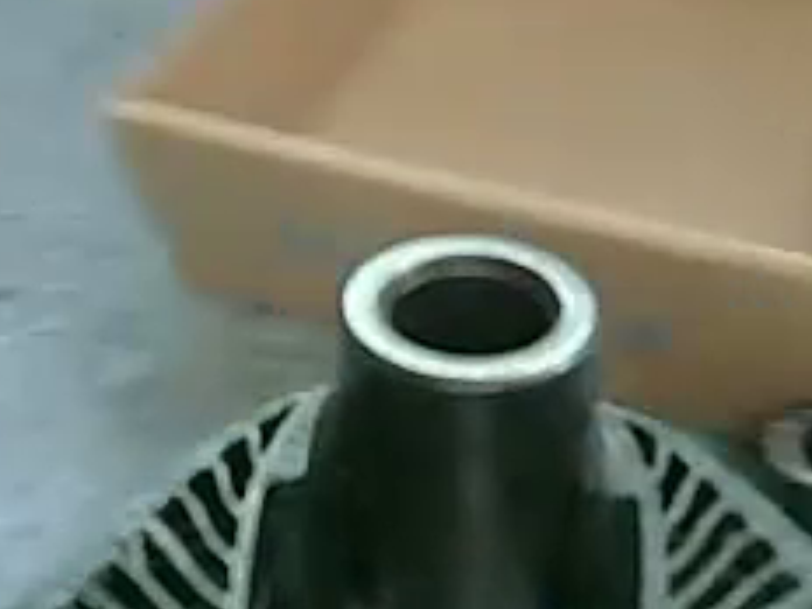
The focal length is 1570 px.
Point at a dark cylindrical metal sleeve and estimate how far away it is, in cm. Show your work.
Pixel: (453, 435)
Edges: (318, 475), (576, 505)
Apparent size = sqrt((576 - 318)**2 + (505 - 475)**2) = 260 px
Actual size ~ 1.9 cm
Depth = focal length * actual size / apparent size = 1570 * 1.9 / 260 = 11.5 cm
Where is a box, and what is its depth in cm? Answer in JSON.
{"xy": [663, 19], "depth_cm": 38.5}
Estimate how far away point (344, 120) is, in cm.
37.6
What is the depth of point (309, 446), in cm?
11.7
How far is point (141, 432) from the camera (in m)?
0.316
